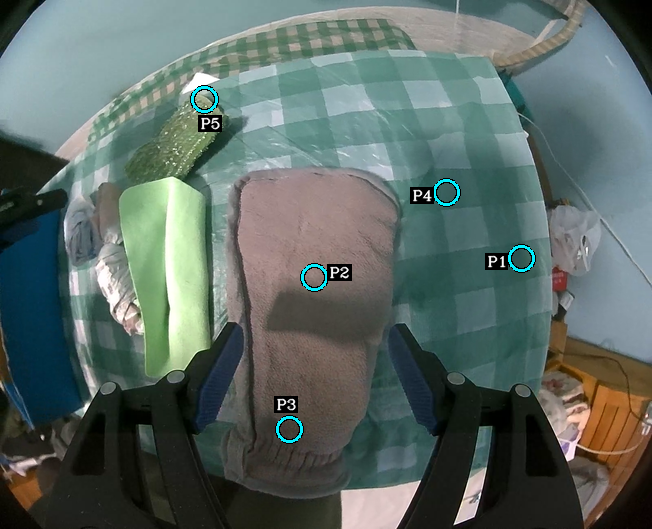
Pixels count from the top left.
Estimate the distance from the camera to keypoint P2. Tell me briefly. Close to 15.6 cm.
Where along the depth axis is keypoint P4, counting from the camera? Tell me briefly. Estimated at 15.7 cm.
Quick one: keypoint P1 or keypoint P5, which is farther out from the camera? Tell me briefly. keypoint P5
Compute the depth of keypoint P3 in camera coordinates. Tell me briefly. Depth: 14.9 cm.
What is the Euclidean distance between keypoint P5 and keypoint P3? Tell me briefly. Approximately 28.0 cm.
